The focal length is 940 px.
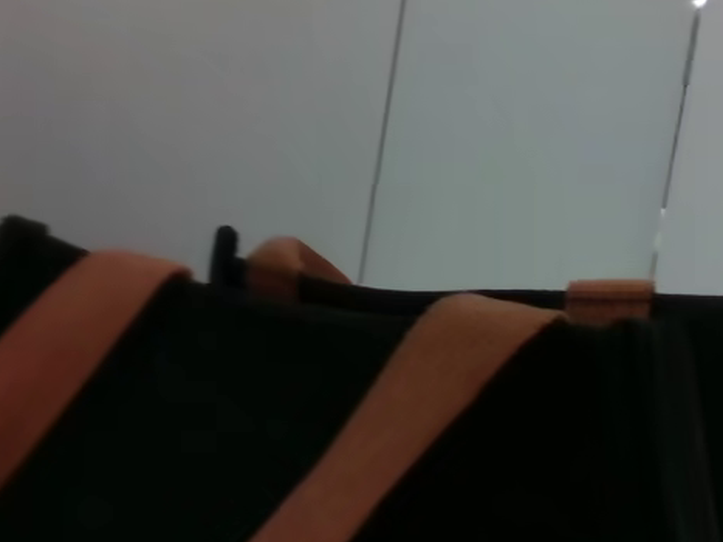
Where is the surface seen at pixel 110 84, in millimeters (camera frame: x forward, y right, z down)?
(447, -118, -88)

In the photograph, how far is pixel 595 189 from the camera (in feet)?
2.64

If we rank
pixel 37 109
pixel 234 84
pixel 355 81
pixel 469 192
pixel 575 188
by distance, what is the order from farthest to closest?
pixel 575 188, pixel 469 192, pixel 355 81, pixel 234 84, pixel 37 109

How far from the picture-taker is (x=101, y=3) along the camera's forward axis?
0.44 meters

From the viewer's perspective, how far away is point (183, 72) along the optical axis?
47.5cm

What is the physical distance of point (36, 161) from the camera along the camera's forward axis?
0.43 metres

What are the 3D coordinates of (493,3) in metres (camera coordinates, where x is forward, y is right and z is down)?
(0.652, 0.091, -0.185)

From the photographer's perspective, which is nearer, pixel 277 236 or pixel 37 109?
pixel 37 109

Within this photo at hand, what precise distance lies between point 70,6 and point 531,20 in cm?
37.2

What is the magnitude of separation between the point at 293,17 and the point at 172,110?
95mm

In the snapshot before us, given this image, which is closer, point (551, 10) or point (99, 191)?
point (99, 191)

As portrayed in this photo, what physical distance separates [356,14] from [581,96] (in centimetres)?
27.3

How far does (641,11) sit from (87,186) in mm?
550

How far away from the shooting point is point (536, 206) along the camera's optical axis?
2.426ft

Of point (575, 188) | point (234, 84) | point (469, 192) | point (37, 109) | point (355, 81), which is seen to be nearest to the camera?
point (37, 109)

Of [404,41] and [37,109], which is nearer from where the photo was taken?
[37,109]

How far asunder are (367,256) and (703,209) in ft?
1.38

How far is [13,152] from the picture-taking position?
42.4cm

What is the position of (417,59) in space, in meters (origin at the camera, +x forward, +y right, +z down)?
(0.604, 0.036, -0.136)

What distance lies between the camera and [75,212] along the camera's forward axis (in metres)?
0.45

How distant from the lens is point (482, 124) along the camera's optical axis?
667 millimetres

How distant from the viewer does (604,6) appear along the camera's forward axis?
0.77 meters

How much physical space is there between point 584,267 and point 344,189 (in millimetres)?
319
